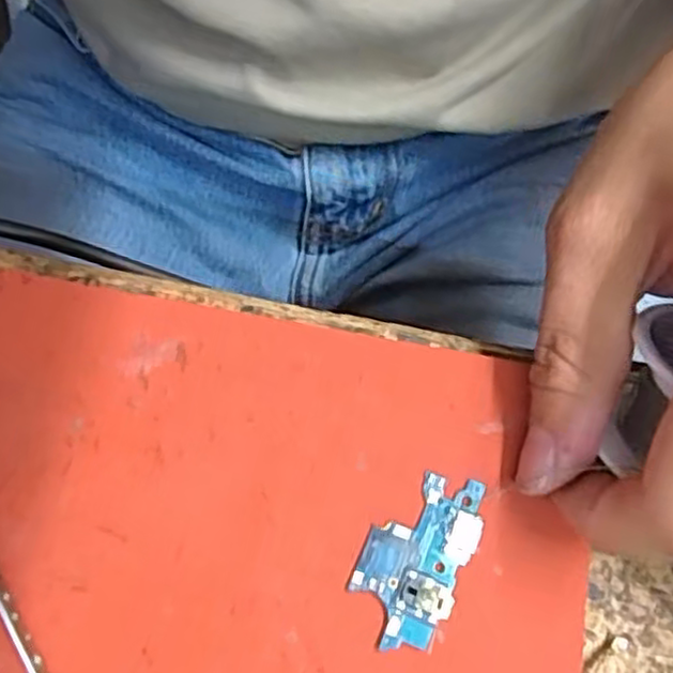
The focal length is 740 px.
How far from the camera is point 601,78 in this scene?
362 mm

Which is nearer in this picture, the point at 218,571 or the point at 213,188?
the point at 218,571

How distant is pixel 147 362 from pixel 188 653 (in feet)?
0.243

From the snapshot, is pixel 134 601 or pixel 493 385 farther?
pixel 493 385

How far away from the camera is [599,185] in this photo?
17.7cm

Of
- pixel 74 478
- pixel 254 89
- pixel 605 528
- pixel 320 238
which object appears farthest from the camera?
pixel 320 238

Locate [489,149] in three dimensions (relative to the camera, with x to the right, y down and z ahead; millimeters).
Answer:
(73, -90, 371)

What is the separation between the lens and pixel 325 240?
0.402 m

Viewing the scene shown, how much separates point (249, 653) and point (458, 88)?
0.241 meters

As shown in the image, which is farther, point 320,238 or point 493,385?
point 320,238

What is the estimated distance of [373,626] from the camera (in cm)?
17.8

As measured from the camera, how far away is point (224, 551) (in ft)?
0.593

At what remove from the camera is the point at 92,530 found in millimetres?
178

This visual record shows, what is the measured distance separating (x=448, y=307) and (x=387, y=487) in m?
0.182

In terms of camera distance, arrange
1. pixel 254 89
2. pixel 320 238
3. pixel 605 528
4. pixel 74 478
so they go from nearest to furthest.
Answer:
pixel 605 528 → pixel 74 478 → pixel 254 89 → pixel 320 238

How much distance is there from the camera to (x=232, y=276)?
15.73 inches

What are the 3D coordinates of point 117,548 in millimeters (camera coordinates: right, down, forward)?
(-54, 52, 178)

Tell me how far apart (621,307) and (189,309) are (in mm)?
108

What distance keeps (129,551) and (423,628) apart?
0.074 m

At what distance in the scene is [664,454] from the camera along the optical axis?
15.0cm

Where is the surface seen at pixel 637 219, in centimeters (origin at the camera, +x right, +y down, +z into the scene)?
(6.6, -2.5, 17.1)

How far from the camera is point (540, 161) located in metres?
0.367

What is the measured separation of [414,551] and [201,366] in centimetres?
7.2
